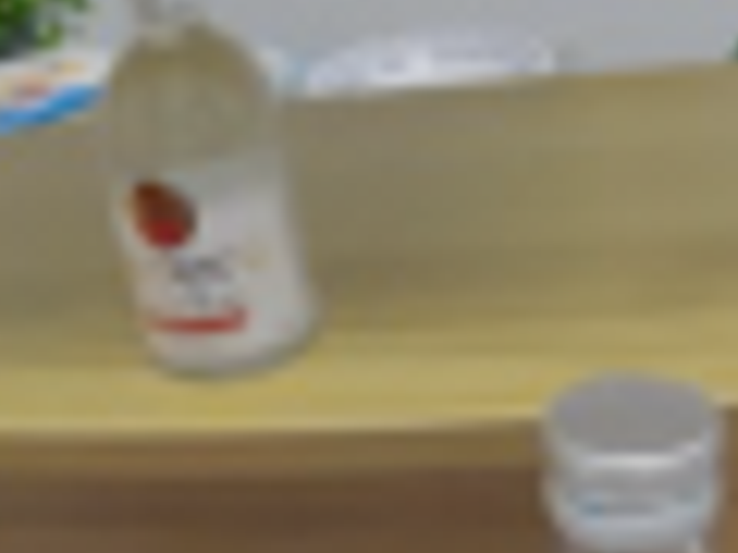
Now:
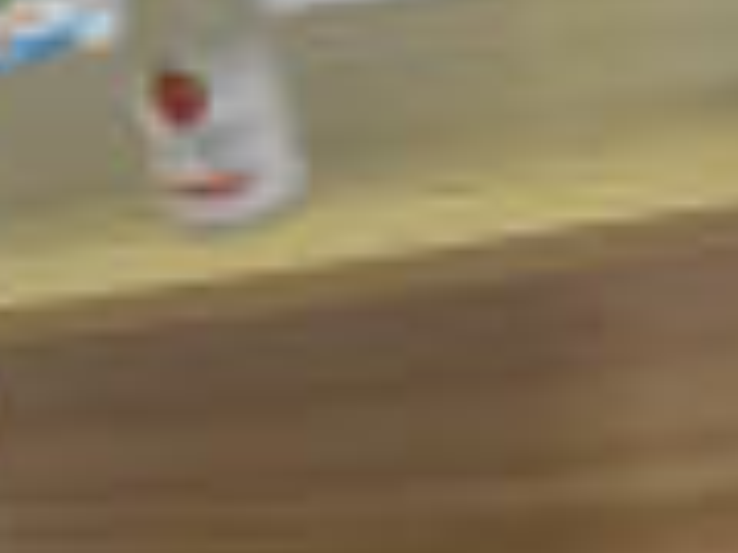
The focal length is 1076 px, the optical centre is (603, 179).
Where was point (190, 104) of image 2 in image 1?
[175, 225]
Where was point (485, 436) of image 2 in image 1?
out of view
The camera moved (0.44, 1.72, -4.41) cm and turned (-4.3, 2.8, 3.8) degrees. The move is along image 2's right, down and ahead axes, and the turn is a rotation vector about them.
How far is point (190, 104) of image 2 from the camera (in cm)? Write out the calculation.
In image 1: (175, 225)
Lens distortion: too large to triangulate
Depth by eye ≈ 23.4 cm
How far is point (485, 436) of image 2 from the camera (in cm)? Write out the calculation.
In image 1: out of view, so can't triangulate
Depth by eye ≈ 41.8 cm
